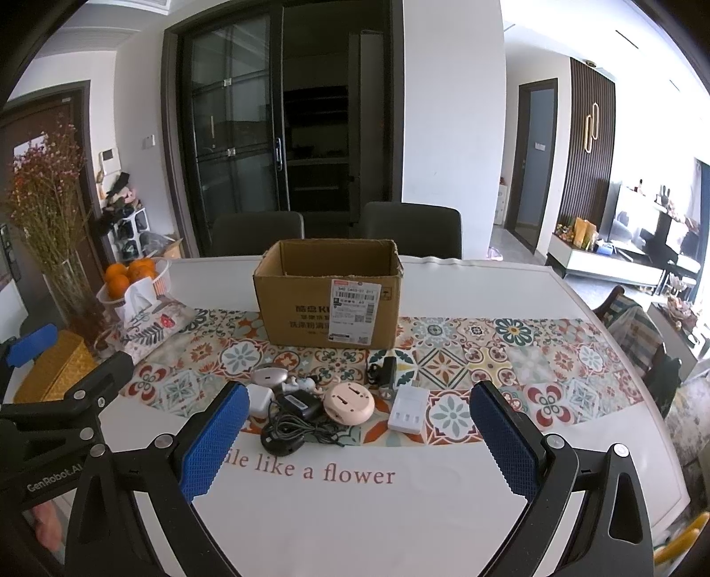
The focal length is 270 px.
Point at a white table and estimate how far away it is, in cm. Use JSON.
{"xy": [487, 511], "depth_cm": 24.1}
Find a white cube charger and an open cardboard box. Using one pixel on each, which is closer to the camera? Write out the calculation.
White cube charger: pixel (259, 400), depth ≈ 36.2 cm
Open cardboard box: pixel (331, 293), depth ≈ 41.3 cm
Compare the depths: 36.2 < 41.3
Closer: white cube charger
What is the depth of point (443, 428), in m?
0.352
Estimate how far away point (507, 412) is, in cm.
8.1
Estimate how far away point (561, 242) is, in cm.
203.4
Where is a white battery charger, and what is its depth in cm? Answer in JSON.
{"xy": [408, 415], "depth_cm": 35.7}
